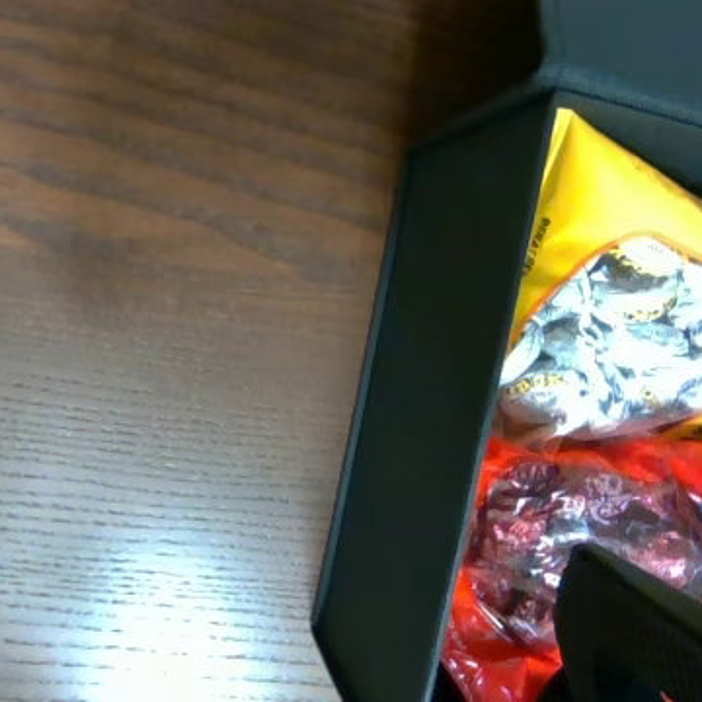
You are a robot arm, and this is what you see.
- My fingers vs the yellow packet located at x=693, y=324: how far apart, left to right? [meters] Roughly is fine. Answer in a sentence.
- Compared with the fingertips, the yellow packet located at x=693, y=324 sits off to the side by 0.12 m to the right.
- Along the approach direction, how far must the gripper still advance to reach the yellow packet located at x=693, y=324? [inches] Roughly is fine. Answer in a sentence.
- Along the gripper's pointing direction, the yellow packet located at x=693, y=324 lies ahead of the fingertips by 4 in.
